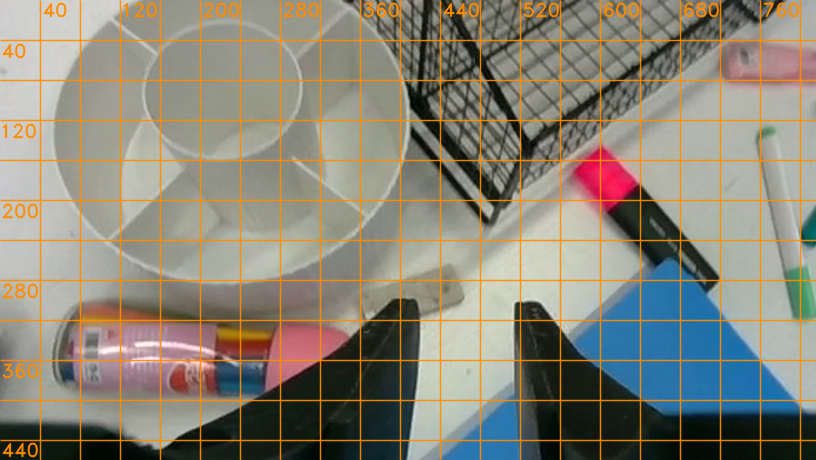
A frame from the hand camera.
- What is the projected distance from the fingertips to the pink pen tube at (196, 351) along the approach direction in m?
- about 0.073 metres
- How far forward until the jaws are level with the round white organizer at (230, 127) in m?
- about 0.147 metres
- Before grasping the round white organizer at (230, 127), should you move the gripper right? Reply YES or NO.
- NO
